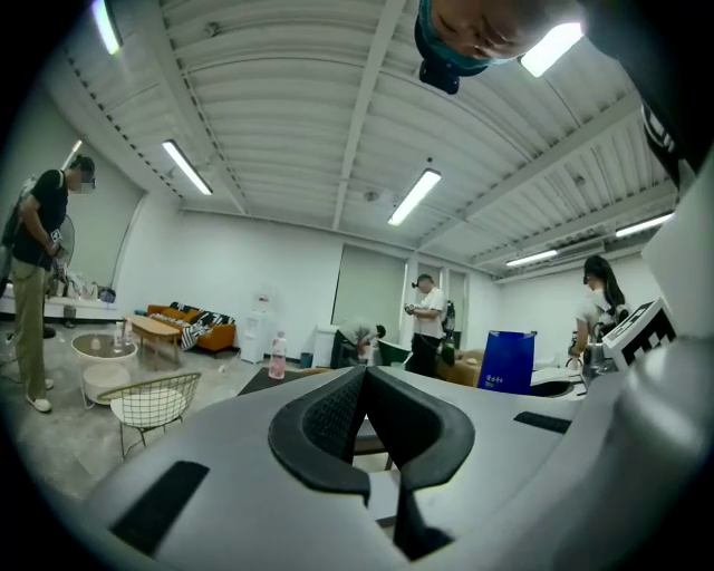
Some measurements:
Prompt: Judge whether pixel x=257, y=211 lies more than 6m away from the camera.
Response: no

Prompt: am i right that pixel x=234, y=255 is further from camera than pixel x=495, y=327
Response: no

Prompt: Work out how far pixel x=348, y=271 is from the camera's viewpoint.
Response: 3.28m

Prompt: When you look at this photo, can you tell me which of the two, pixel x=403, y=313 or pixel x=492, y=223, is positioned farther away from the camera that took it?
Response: pixel x=403, y=313

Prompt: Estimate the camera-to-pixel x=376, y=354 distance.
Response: 3.07m

